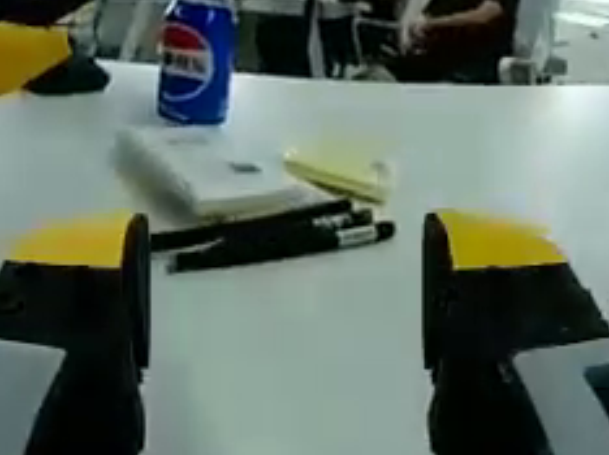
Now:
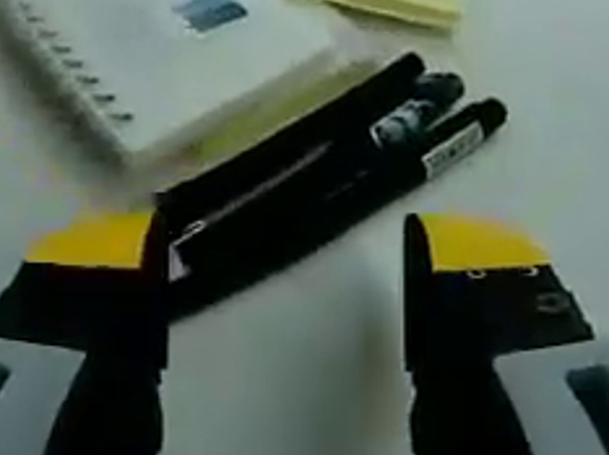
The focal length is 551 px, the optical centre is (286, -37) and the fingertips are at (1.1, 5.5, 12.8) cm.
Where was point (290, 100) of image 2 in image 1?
[277, 205]
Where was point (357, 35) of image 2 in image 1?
[321, 190]
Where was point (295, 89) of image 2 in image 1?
[281, 201]
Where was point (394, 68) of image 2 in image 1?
[335, 203]
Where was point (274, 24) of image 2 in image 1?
[276, 176]
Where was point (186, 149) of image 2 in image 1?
[220, 210]
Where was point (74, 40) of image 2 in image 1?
[177, 166]
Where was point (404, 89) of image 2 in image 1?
[337, 210]
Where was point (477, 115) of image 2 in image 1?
[375, 225]
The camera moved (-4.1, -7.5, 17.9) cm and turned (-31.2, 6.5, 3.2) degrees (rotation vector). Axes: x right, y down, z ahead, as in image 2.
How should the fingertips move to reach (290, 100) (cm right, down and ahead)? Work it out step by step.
Match in image 1: (277, 205)
Lens distortion: too large to triangulate
Estimated depth: about 16.2 cm
Right of the camera = (x - centre x) * depth / focal length = (290 - 286) * 16.2 / 551 = 0.1 cm
Down from the camera = (y - centre y) * depth / focal length = (100 - (-37)) * 16.2 / 551 = 4.0 cm
From the fingertips = (right, down, depth) - fingertips = (0.1, 4.0, 16.2) - (1.1, 5.5, 12.8) = (-1.0, -1.5, 3.4) cm
Would closing now pinch that exact spot? no
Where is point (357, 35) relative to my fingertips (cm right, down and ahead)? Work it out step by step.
Match in image 1: (321, 190)
Lens distortion: too large to triangulate
Estimated depth: about 19.6 cm
Right of the camera = (x - centre x) * depth / focal length = (357 - 286) * 19.6 / 551 = 2.5 cm
Down from the camera = (y - centre y) * depth / focal length = (35 - (-37)) * 19.6 / 551 = 2.6 cm
From the fingertips = (right, down, depth) - fingertips = (2.5, 2.6, 19.6) - (1.1, 5.5, 12.8) = (1.4, -2.9, 6.8) cm
Would closing now pinch that exact spot? no
